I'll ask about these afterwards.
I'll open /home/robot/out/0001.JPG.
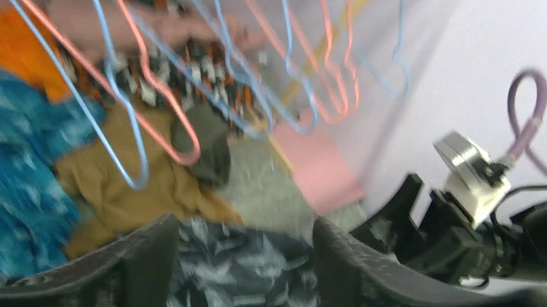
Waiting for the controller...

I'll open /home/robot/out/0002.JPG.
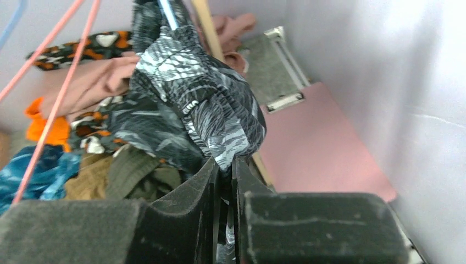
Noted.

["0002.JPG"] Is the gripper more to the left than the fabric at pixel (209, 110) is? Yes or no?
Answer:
No.
